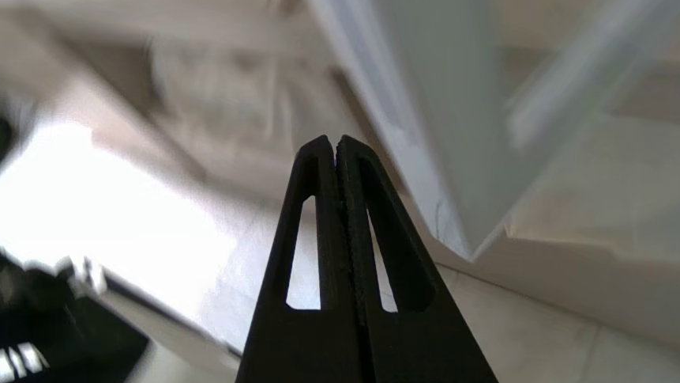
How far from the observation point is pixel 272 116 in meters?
1.117

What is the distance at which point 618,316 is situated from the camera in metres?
1.095

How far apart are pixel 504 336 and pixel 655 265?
1.549 feet

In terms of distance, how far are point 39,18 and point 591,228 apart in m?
1.120

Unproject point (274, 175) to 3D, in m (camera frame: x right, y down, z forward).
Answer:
(-0.159, -0.040, 1.220)

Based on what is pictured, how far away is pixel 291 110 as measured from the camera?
107.5 centimetres

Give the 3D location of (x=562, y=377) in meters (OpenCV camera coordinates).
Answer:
(0.477, 0.399, 1.165)

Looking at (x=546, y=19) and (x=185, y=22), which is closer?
(x=546, y=19)

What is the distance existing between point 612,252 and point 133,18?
0.863 metres

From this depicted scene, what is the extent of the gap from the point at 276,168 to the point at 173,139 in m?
0.388

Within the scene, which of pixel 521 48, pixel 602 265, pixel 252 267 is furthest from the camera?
pixel 252 267

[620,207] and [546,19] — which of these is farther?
[620,207]

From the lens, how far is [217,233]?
1.704 m

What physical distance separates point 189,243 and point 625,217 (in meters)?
1.328

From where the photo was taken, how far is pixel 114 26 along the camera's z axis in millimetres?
869

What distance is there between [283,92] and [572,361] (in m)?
0.849

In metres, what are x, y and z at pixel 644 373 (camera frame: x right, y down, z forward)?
(0.617, 0.369, 1.112)

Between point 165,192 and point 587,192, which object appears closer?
point 587,192

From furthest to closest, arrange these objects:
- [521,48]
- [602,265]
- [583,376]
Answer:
[583,376] > [602,265] > [521,48]

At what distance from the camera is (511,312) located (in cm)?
125.5

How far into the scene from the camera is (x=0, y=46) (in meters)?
1.293

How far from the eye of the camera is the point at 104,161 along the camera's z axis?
2.009 meters

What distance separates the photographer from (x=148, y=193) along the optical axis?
6.257ft
